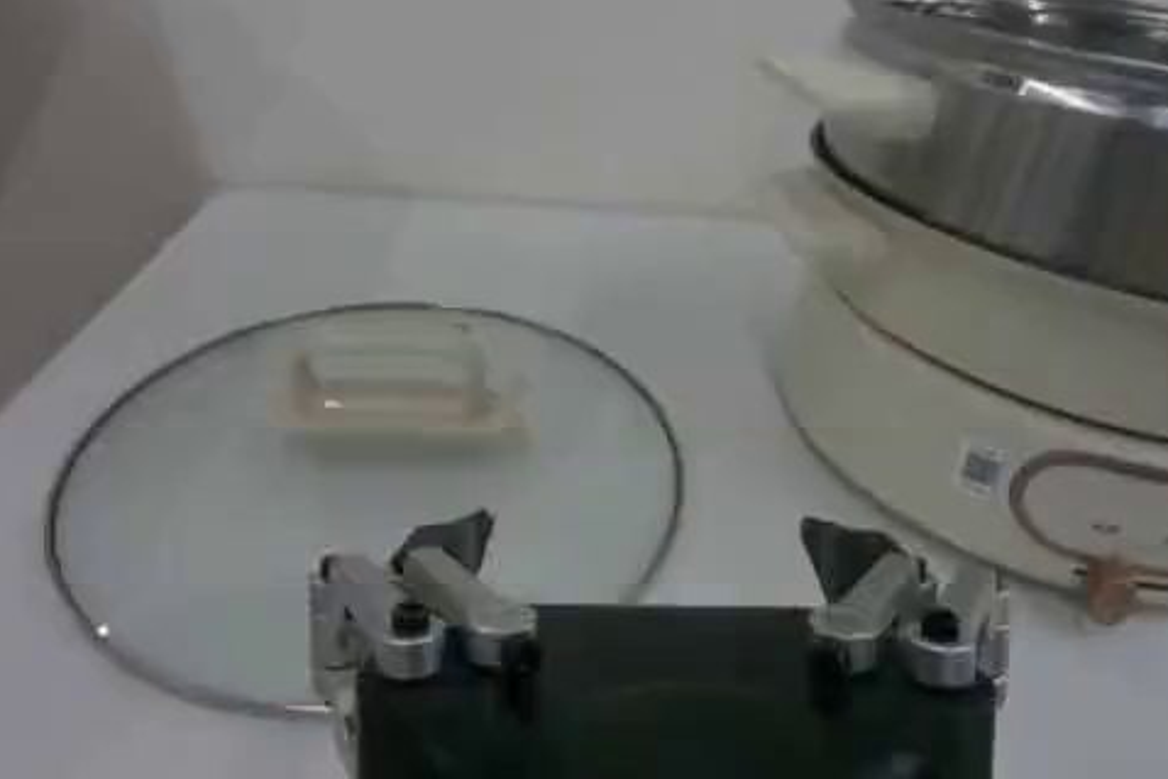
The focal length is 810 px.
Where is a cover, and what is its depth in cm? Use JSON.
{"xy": [362, 492], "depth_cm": 37.6}
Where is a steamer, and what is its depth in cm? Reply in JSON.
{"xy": [1110, 150], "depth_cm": 27.5}
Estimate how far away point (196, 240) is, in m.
0.589
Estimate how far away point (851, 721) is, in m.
0.112
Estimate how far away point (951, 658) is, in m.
0.118
